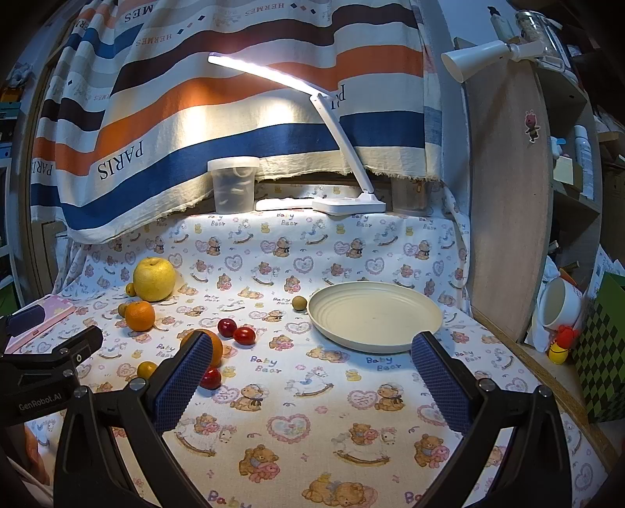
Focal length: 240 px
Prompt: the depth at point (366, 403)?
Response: 19.2 centimeters

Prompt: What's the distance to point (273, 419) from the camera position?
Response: 17.5 centimeters

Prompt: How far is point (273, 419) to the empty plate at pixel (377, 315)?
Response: 22.4 centimeters

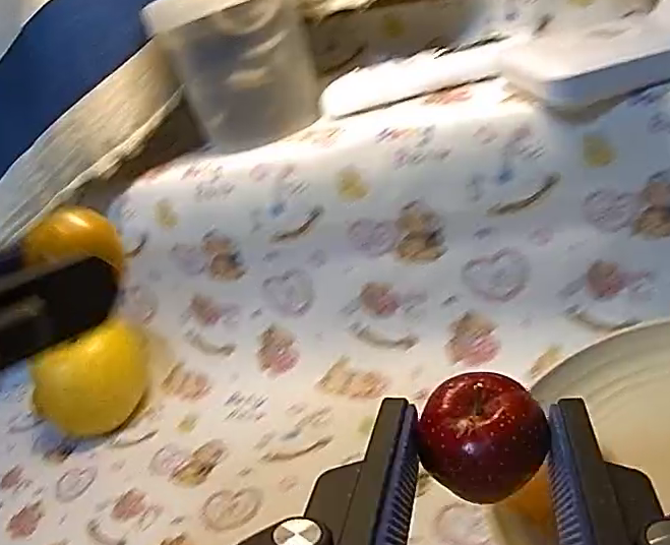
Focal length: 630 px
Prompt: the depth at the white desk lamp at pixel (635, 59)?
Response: 25.7 centimeters

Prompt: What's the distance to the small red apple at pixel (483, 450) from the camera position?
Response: 10.8 centimeters

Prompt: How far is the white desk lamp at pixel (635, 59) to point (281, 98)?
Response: 20.6 centimeters

